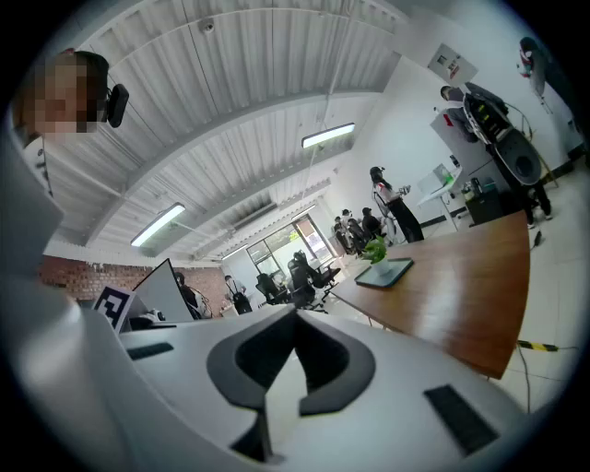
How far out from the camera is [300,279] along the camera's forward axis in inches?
98.71

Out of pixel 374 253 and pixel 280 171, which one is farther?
pixel 280 171

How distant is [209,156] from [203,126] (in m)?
0.546

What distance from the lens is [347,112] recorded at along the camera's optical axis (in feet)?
7.358

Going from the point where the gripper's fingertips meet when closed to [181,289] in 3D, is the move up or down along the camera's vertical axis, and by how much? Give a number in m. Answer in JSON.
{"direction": "down", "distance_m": 0.507}

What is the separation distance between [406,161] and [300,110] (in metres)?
2.332

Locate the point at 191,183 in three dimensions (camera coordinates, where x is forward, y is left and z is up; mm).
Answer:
(1949, 1731, 842)

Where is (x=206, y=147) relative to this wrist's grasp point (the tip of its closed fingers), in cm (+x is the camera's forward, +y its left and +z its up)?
(147.6, 123.9, 126.8)

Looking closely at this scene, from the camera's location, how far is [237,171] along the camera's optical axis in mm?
2368

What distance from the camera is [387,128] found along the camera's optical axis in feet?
7.170

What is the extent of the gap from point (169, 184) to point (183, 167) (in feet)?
1.289

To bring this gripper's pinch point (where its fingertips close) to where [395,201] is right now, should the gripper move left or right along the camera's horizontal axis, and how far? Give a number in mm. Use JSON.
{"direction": "right", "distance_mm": 1688}

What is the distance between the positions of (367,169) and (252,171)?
2981 millimetres

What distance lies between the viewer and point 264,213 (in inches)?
153.94

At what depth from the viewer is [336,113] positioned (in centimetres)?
219.8

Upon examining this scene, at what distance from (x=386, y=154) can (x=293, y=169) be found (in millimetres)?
2229

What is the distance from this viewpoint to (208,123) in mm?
1256

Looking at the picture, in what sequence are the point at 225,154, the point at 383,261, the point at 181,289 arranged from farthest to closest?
the point at 225,154 > the point at 181,289 > the point at 383,261

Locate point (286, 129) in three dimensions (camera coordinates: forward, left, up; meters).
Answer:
(2.093, 0.141, 1.827)

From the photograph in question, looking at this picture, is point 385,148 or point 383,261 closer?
point 383,261

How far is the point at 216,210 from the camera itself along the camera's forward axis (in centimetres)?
282.3

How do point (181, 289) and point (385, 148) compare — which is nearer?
point (181, 289)

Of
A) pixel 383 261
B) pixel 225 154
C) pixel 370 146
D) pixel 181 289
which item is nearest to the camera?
pixel 383 261

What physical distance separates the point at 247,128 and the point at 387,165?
3.054m

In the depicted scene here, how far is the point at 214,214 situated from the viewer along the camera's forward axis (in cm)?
280.7

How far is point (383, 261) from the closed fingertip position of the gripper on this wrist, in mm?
733

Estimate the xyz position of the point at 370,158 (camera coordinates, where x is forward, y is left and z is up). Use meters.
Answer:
(3.064, -1.955, 1.958)
